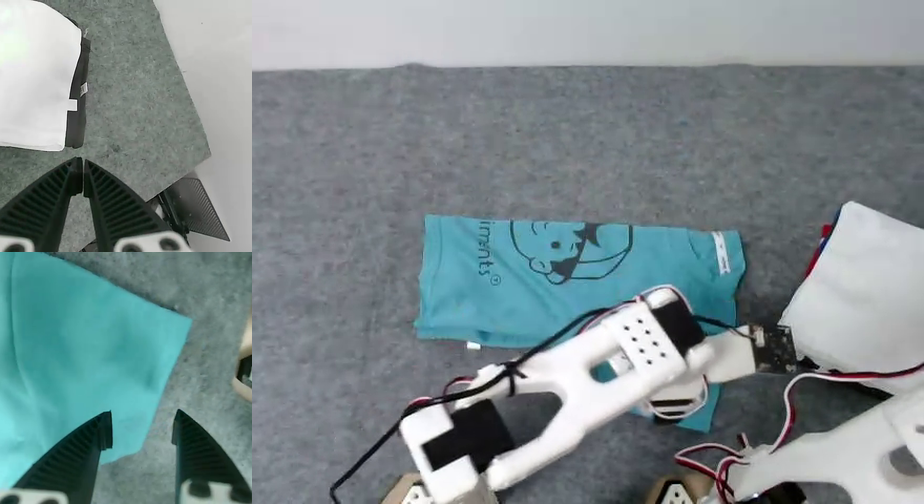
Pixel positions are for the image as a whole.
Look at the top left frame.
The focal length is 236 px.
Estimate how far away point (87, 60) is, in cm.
31.4
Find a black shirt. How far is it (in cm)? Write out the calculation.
Position in the image: (77, 113)
Endpoints: (74, 148), (82, 37)
Size in the image = √((82 − 74)² + (148 − 37)²) = 111 px
True size ≈ 14.2 cm
Depth = focal length × true size ÷ size in the image = 236 × 14.2 ÷ 111 = 30.2 cm
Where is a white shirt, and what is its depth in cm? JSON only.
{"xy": [4, 73], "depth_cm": 25.9}
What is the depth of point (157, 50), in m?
0.44
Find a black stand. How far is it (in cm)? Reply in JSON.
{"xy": [194, 209], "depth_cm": 86.1}
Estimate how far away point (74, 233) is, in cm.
33.3
